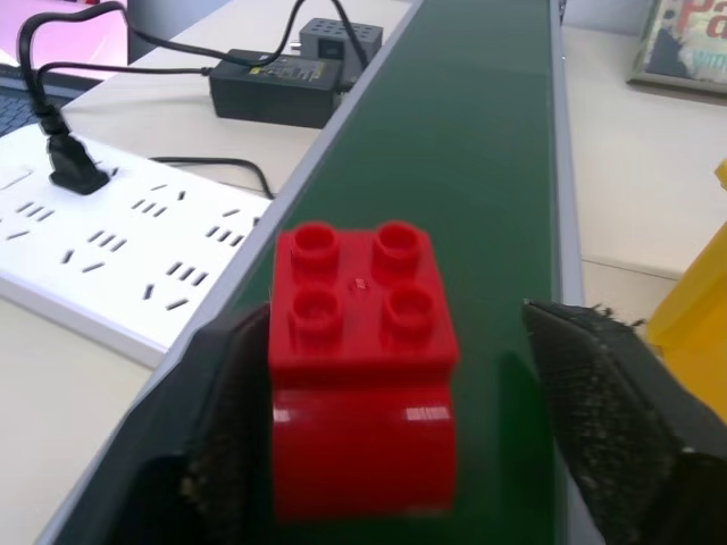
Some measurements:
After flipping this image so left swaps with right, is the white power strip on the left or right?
Right
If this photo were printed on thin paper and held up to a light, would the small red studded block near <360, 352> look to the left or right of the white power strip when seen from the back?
Left
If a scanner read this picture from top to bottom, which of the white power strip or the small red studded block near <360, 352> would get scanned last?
The small red studded block
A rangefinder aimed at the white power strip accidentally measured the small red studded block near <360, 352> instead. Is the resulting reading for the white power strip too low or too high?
Too low
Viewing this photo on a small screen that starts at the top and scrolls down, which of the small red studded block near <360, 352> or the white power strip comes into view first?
The white power strip
